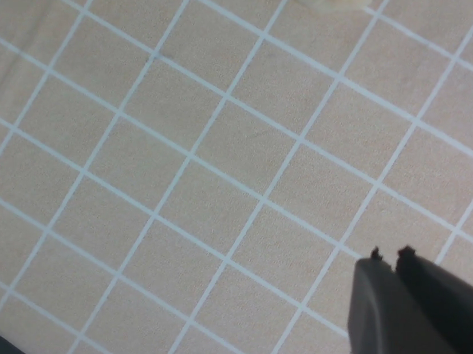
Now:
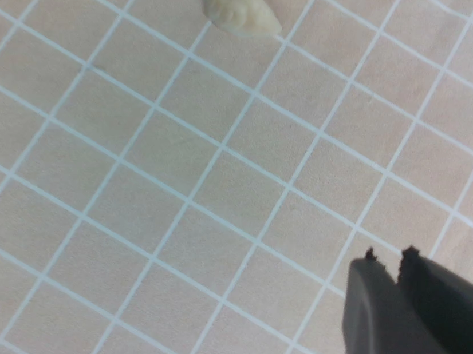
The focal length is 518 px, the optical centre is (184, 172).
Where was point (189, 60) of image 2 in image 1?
[264, 43]
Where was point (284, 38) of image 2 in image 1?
[375, 9]
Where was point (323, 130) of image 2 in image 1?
[420, 118]
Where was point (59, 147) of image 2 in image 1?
[129, 143]
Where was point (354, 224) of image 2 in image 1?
[454, 227]
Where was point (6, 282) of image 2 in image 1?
[83, 278]
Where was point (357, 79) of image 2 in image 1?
[462, 55]
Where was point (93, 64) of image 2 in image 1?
[161, 52]
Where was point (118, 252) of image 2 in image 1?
[190, 251]
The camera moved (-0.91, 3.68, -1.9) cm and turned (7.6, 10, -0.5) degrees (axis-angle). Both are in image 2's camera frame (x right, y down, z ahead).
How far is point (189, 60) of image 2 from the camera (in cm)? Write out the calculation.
Same point in image 1: (264, 43)
Lens distortion: small
With the camera's turn undone = (264, 43) rotated by (-7.6, -10, 0.5) degrees = (173, 116)
Shift in y = 116 − 60 = 56 px
Pixels from centre = 116 − 172 = -56 px
Depth = (focal length × move down − pixels from centre × move ahead) ÷ shift = (518 × 3.68 − (-56) × (-1.9)) ÷ 56 = (1906.24 − 106.4) ÷ 56 = 1799.84 ÷ 56 = 32.1 cm
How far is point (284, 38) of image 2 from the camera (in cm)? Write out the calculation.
Same point in image 1: (375, 9)
Lens distortion: small
With the camera's turn undone = (375, 9) rotated by (-7.6, -10, 0.5) degrees = (274, 89)
Shift in y = 89 − 38 = 51 px
Pixels from centre = 89 − 172 = -83 px
Depth = (focal length × move down − pixels from centre × move ahead) ÷ shift = (518 × 3.68 − (-83) × (-1.9)) ÷ 51 = (1906.24 − 157.7) ÷ 51 = 1748.54 ÷ 51 = 34.3 cm
